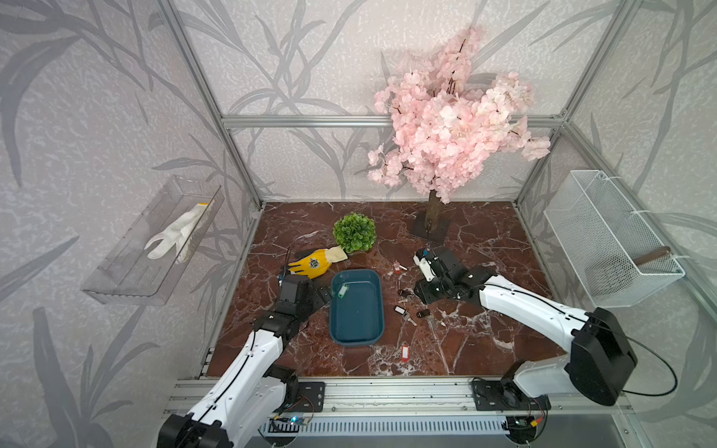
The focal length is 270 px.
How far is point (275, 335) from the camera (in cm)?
55.6
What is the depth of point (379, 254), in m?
1.05
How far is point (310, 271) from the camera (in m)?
0.99
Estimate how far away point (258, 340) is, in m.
0.54
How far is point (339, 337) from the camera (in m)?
0.85
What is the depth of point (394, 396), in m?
0.77
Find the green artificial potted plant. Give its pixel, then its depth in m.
(355, 232), 0.955 m
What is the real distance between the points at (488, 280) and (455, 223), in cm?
58.8
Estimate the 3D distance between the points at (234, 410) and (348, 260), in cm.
63.0
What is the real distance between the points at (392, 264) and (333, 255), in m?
0.22
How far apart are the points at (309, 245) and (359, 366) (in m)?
0.48
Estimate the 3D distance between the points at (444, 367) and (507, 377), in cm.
19.0
